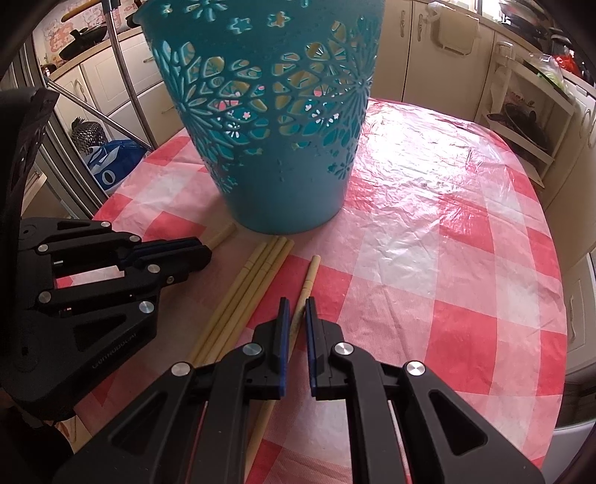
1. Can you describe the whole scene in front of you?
I'm in a kitchen, looking at a table with a checked cover, where a patterned container stands near several thin wooden sticks. Black gripper parts reach in from the left and the bottom, with one stick at the lower gripper's jaws. Pale cabinets and a shelving rack are in the background.
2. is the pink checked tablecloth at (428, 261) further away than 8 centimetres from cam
Yes.
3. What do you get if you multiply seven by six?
Seven times six is forty-two.
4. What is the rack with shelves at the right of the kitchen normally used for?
Storing kitchen items.
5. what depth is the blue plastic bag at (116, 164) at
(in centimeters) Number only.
48.6
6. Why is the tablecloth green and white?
The tablecloth is actually red and white, not green and white.
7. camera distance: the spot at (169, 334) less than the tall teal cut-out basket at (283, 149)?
No.
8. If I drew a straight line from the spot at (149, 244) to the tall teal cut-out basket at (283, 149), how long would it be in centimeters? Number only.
9.7
